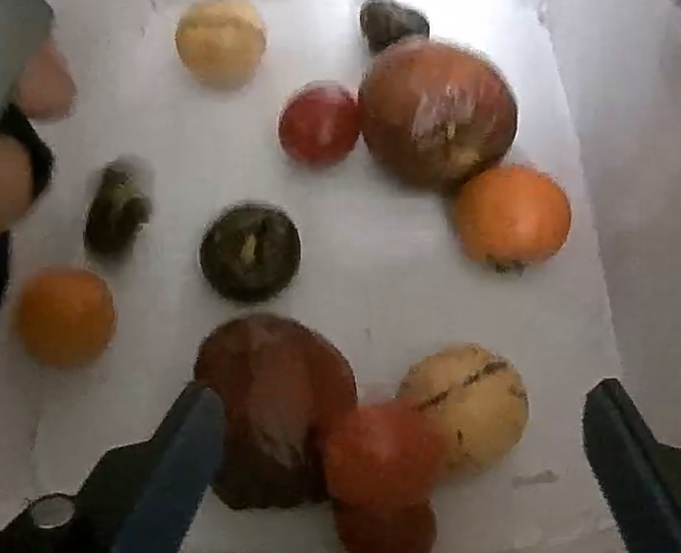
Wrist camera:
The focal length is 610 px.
1. Give a pixel on a striped yellow melon, and its distance along the optical axis in m.
(x=466, y=407), 0.187 metres
2. Is it the case that the dark red fruit @ (x=269, y=402) lies farther from the camera than the surface at (x=321, y=297)? True or false?
false
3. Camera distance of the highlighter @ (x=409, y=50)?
I can't see the highlighter here.
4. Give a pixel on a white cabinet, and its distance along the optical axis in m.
I can't see the white cabinet here.
5. tomato visible? True or false?
true
6. In three-dimensional space, how far apart are the surface at (x=616, y=9) and the surface at (x=490, y=235)?
Approximately 0.114 metres.
7. I'm trying to tell which is farther from the camera, the surface at (x=672, y=35) or the surface at (x=70, y=219).
Farther: the surface at (x=70, y=219)
